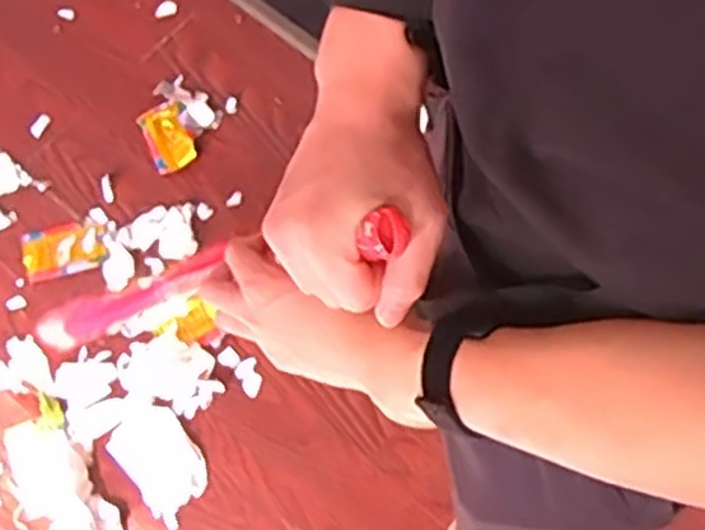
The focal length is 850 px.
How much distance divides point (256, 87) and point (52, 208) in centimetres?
42.9

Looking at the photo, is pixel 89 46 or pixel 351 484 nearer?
pixel 351 484

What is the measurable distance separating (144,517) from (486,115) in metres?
1.07

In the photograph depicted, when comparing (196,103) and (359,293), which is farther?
(196,103)

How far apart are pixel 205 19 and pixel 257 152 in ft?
1.07

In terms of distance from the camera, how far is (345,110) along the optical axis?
16.05 inches

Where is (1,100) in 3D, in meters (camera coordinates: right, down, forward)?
(-0.647, -0.303, 1.562)

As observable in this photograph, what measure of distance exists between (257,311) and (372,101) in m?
0.17

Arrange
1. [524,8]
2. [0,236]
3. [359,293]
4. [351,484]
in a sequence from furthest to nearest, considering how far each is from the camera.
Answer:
[0,236], [351,484], [359,293], [524,8]

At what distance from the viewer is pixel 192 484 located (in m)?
1.29

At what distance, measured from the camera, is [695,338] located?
349 mm

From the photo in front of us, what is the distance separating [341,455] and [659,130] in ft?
3.60

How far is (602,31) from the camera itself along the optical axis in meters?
0.30

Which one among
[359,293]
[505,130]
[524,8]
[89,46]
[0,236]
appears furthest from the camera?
[89,46]

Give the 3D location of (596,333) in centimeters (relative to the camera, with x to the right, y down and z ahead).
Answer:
(11.1, 3.1, 38.7)

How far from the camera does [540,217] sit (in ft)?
1.19

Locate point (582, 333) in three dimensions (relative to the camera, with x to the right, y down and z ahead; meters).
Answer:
(0.106, 0.032, 0.393)

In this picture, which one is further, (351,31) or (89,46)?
(89,46)

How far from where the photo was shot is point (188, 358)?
1.36 m

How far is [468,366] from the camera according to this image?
415 mm

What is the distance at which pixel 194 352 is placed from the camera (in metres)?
1.36

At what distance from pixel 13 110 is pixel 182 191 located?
0.36 m

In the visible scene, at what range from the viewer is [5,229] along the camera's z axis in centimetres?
145.4
